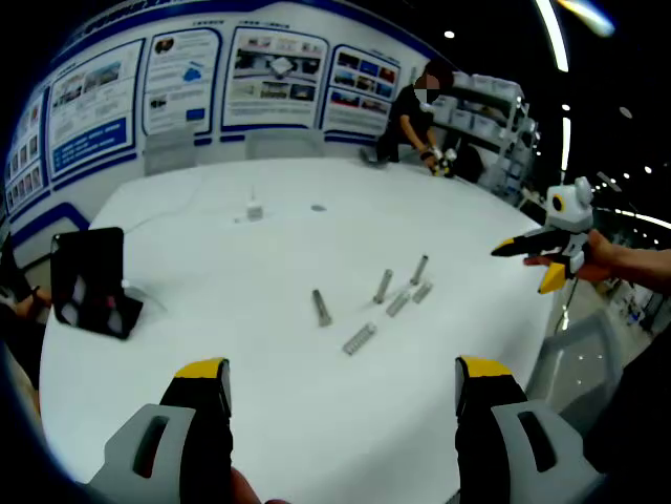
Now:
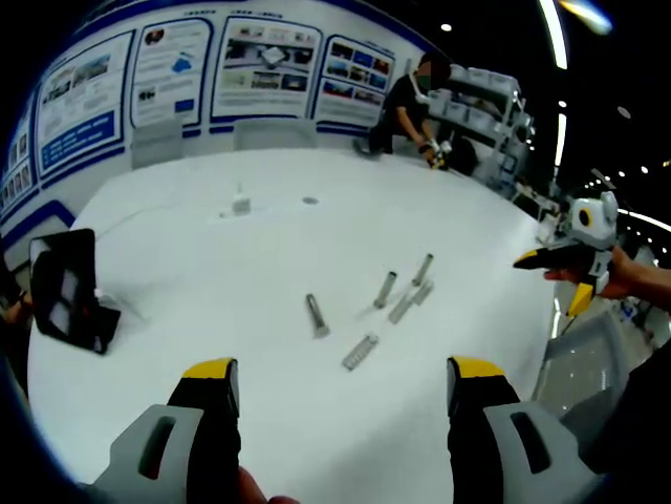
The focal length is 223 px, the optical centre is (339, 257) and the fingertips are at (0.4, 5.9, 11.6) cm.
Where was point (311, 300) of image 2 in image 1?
[316, 295]
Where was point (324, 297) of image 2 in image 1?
[328, 293]
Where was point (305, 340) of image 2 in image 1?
[309, 329]
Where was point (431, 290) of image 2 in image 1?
[430, 290]
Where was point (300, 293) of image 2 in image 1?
[306, 289]
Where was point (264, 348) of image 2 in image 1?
[271, 337]
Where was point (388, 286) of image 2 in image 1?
[385, 283]
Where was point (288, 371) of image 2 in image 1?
[294, 355]
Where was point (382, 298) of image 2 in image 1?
[380, 294]
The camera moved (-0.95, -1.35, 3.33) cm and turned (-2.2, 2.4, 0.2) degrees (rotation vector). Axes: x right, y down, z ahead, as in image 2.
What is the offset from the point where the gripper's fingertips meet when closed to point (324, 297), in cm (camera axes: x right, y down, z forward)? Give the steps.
Match in image 1: (328, 293)
Lens distortion: small
Corrected for the turn = (328, 293) rotated by (2.2, -2.4, -0.2) degrees = (319, 284)
Parallax in y = 284 - 297 = -13 px
Pixels from centre = 284 - 257 = 27 px
Depth = (focal length * move down - pixels from centre * move ahead) / parallax = (223 * (-1.35) - 27 * 3.33) / (-13) = (-301.05 - 89.91) / (-13) = -390.96 / (-13) = 30.1 cm
Right of the camera = (x - centre x) * depth / focal length = (324 - 339) * 30.1 / 223 = -2.0 cm
Down from the camera = (y - centre y) * depth / focal length = (297 - 257) * 30.1 / 223 = 5.4 cm
Offset = (right, down, depth) - fingertips = (-2.0, 5.4, 30.1) - (0.4, 5.9, 11.6) = (-2.4, -0.5, 18.5) cm
Between the fingers? no
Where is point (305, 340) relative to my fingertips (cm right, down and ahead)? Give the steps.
Match in image 1: (309, 329)
Lens distortion: too large to triangulate
Depth ≈ 23.6 cm
Right of the camera ≈ -3.8 cm
Down from the camera ≈ 9.3 cm
Offset = (right, down, depth) - fingertips = (-3.8, 9.3, 23.6) - (0.4, 5.9, 11.6) = (-4.2, 3.4, 12.0) cm
Between the fingers? no
